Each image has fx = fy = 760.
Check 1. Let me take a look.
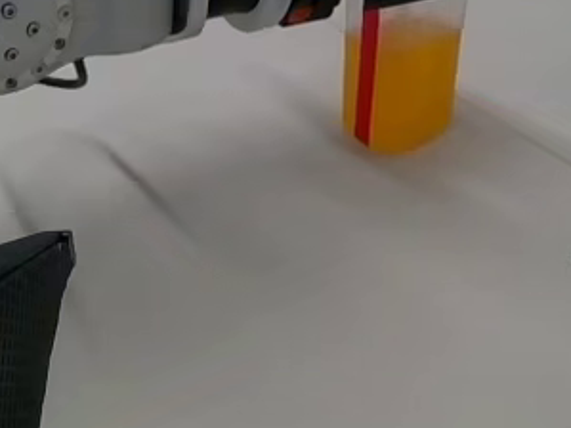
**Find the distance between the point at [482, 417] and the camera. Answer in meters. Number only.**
0.273

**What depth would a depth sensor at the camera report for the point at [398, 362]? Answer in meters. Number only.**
0.295

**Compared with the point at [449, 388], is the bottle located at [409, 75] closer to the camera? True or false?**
false

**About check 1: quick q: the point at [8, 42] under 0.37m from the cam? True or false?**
true

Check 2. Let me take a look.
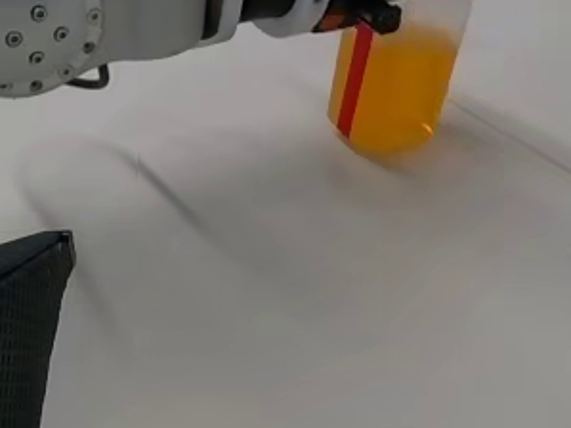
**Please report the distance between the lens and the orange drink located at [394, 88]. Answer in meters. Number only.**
0.387

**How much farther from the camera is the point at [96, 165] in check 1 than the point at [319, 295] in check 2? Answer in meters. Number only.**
0.081

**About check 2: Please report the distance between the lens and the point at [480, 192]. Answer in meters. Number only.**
0.385

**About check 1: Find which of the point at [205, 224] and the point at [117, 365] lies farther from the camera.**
point at [205, 224]

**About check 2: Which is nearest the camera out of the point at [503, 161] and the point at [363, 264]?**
point at [363, 264]

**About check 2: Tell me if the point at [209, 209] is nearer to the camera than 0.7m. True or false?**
true

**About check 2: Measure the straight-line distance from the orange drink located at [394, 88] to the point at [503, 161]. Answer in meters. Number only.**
0.074

